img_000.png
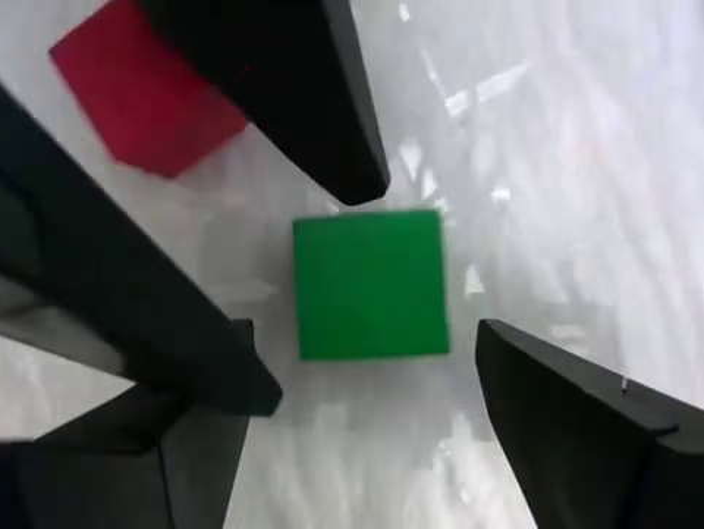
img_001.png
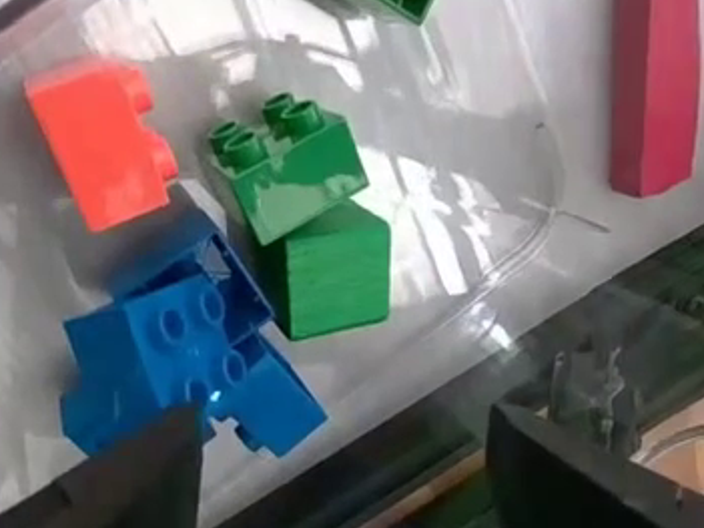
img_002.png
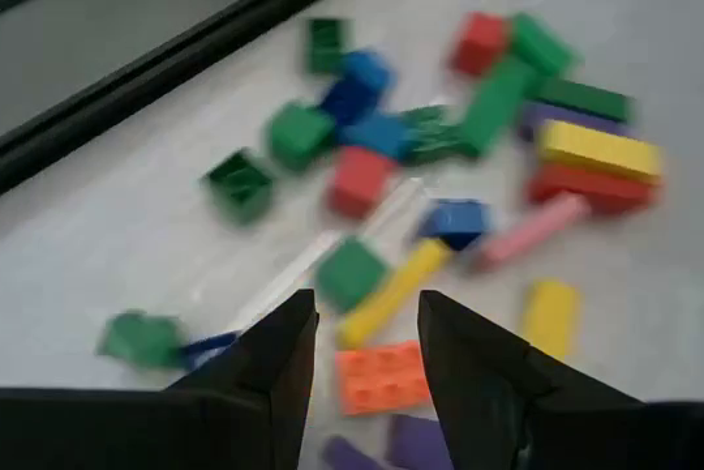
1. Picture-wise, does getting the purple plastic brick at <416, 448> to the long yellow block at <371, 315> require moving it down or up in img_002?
up
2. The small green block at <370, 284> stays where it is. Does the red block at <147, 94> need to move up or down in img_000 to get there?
down
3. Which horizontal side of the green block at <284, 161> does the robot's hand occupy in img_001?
right
